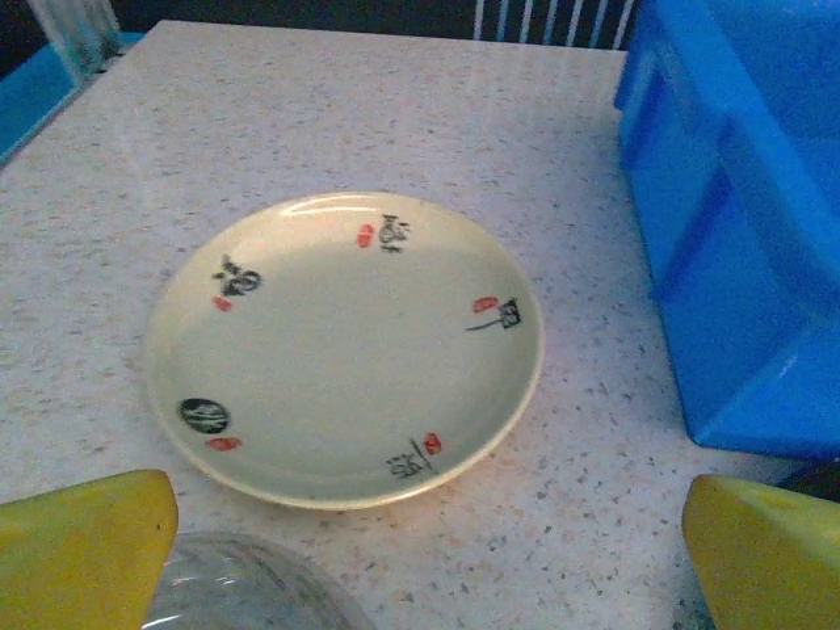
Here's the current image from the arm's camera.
gripper has to go left to reach the marked cream plate at column 344, row 344? (yes/no)
Yes.

In the approach direction, what's the distance between the fingertips and the marked cream plate at column 344, row 344? A rough figure will do.
About 4 inches.

